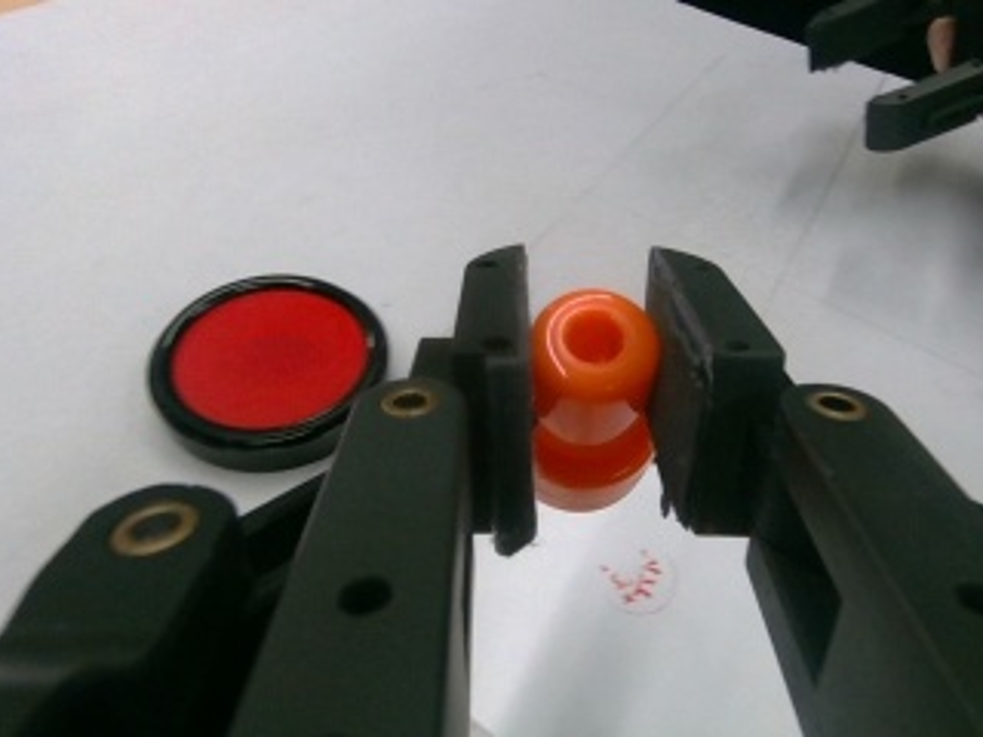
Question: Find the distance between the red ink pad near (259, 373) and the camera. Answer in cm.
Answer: Around 19.5 cm

